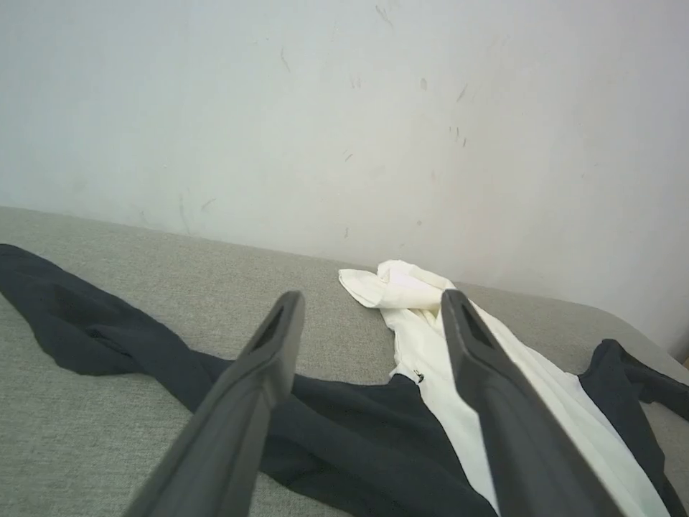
Q1. Find the depth of the spot at <642, 147>.
1: 59.8 centimeters
2: 28.1 centimeters
A1. 1: 59.8 centimeters

Q2. How far from the spot at <219, 316> is the pale wall at <359, 108>?
1: 37.2 centimeters
2: 76.8 centimeters
A2. 1: 37.2 centimeters

Q3. closer one? the spot at <682, 441> / the pale wall at <359, 108>
1: the pale wall at <359, 108>
2: the spot at <682, 441>
A3. 2: the spot at <682, 441>

Q4. What depth does the camera see the spot at <646, 23> at?
1: 50.2 centimeters
2: 103.7 centimeters
A4. 1: 50.2 centimeters

